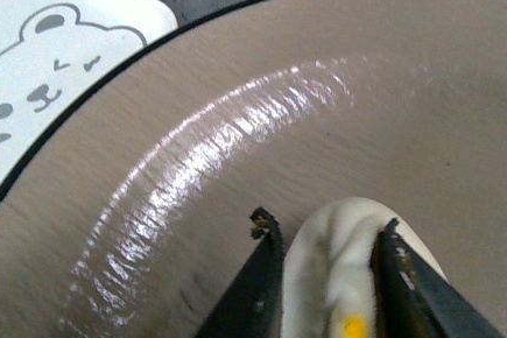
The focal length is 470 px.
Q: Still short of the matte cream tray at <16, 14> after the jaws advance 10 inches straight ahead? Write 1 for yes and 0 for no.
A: 0
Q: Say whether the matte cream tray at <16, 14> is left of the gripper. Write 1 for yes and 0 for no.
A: 1
